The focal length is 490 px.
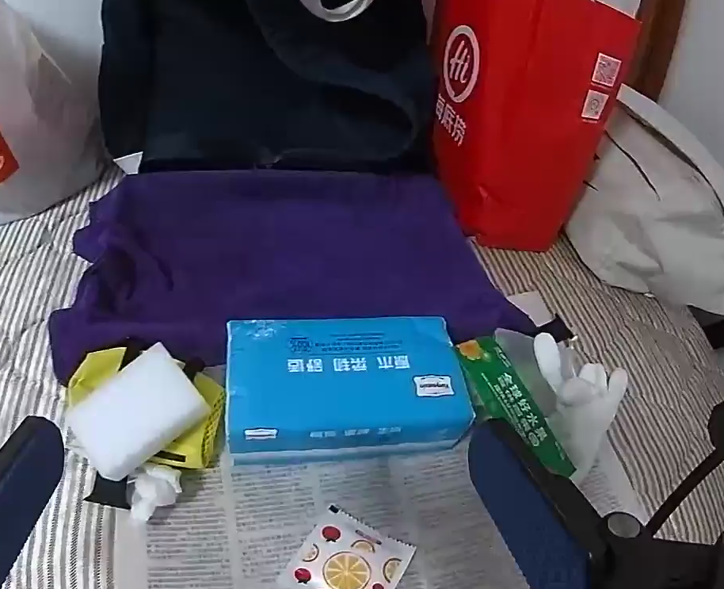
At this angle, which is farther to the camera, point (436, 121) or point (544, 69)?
point (436, 121)

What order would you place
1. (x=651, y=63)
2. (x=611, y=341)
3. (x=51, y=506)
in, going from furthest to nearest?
(x=651, y=63) → (x=611, y=341) → (x=51, y=506)

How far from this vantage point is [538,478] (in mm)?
88

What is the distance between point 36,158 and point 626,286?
650 millimetres

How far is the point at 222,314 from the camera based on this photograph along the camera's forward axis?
38.3cm

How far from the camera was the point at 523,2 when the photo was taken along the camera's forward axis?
0.350m

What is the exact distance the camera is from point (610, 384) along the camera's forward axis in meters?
0.384

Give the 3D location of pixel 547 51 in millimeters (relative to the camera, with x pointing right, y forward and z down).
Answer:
(169, 359, -202)

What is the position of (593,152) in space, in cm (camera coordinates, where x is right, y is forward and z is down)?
(23.8, 43.4, -13.6)

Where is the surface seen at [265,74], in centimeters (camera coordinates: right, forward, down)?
(-10.0, 49.4, -24.5)

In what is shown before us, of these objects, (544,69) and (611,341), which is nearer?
(544,69)

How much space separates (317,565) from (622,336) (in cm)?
37.1

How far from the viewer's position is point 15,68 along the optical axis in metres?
0.315

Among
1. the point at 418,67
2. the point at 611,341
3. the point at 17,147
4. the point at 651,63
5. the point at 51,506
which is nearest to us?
the point at 51,506

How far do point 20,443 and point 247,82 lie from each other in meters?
0.500

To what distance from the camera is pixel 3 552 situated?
6.3 cm

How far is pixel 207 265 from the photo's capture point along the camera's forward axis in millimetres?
419

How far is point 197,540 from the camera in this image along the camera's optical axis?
0.262 metres

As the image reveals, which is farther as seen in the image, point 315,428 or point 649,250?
point 649,250

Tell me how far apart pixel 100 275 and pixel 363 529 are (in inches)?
10.95

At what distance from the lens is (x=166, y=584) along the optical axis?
0.235m

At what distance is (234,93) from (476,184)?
11.01 inches

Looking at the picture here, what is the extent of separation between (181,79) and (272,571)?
488 mm
